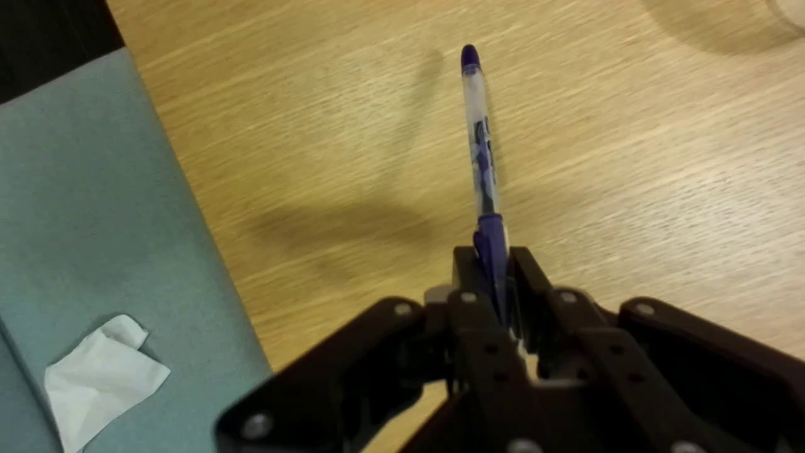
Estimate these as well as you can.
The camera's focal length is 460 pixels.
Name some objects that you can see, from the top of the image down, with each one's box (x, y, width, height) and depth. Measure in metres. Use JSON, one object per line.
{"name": "blue-grey cloth", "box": [0, 49, 269, 404], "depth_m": 0.527}
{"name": "white crumpled tissue", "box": [44, 315, 126, 138], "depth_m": 0.544}

